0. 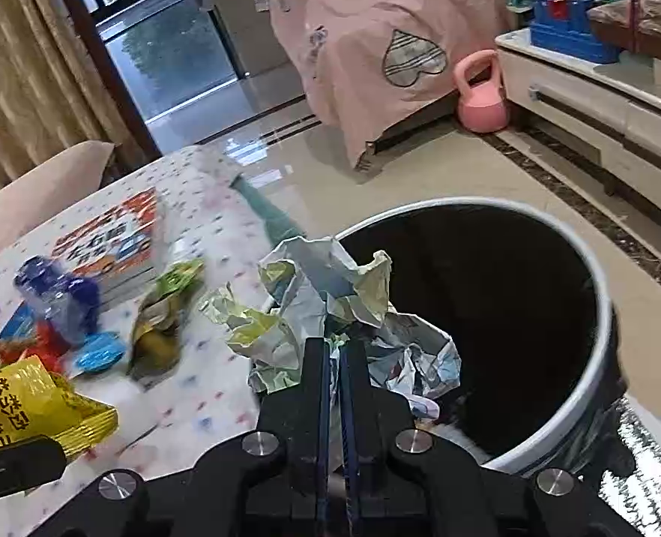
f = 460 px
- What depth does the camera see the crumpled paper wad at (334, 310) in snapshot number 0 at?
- Close to 13.3 centimetres.
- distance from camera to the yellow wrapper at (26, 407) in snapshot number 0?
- About 14.7 centimetres from the camera.
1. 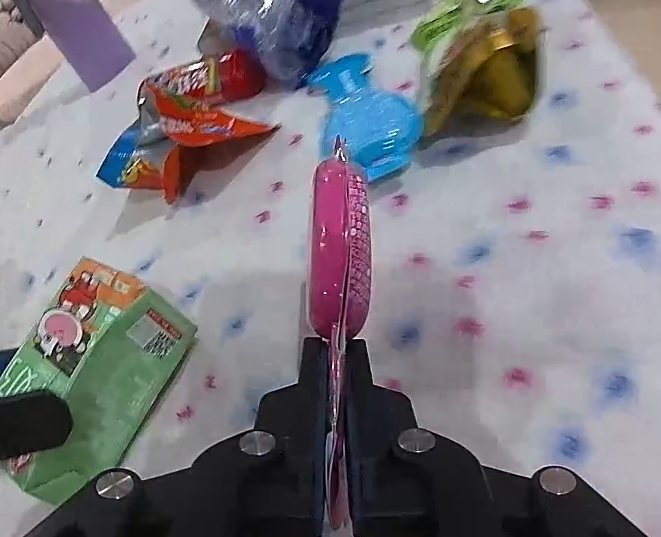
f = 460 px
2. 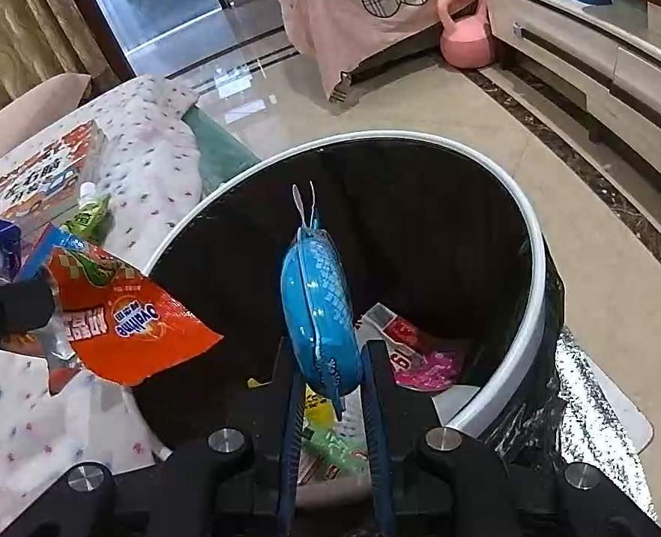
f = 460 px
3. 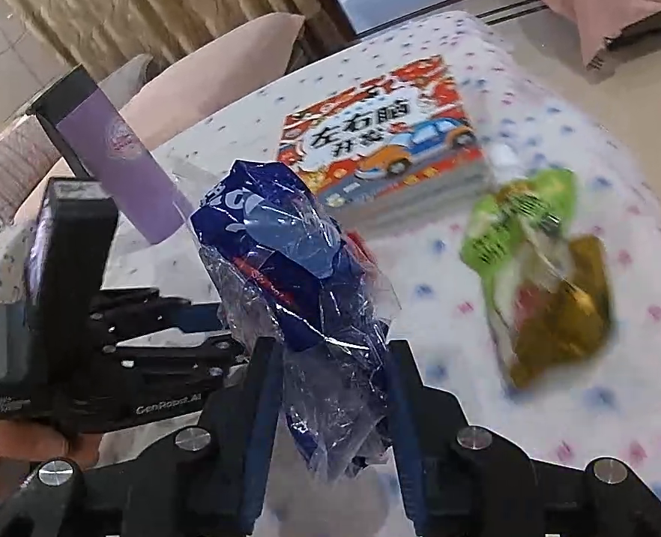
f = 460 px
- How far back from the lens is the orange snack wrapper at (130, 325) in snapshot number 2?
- Depth: 16.1 centimetres.
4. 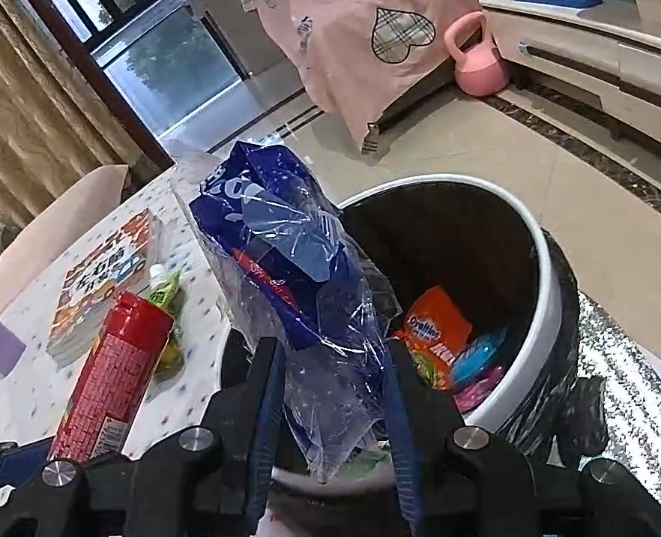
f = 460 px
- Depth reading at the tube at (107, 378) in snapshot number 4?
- 16.9 centimetres.
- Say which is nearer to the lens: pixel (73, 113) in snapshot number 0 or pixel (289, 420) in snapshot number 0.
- The nearer one is pixel (289, 420) in snapshot number 0.
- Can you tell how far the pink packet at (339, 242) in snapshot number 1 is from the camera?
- 11.0 centimetres.
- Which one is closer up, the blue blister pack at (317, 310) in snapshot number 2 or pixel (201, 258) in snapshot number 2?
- It's the blue blister pack at (317, 310) in snapshot number 2.
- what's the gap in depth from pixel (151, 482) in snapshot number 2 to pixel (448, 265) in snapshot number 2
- Around 20.0 centimetres, I think.
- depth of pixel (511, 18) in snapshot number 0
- Maybe 122.5 centimetres.
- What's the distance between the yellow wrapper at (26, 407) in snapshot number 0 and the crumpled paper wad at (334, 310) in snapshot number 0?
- 12.9 centimetres
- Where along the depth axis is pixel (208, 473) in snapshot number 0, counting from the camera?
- I'd say 7.3 centimetres.
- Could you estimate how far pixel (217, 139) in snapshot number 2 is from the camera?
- 68.3 centimetres or so.
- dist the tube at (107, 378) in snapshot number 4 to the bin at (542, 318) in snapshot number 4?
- Estimated: 18.0 centimetres.
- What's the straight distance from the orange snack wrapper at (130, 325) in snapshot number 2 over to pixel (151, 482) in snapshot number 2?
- I get 9.9 centimetres.
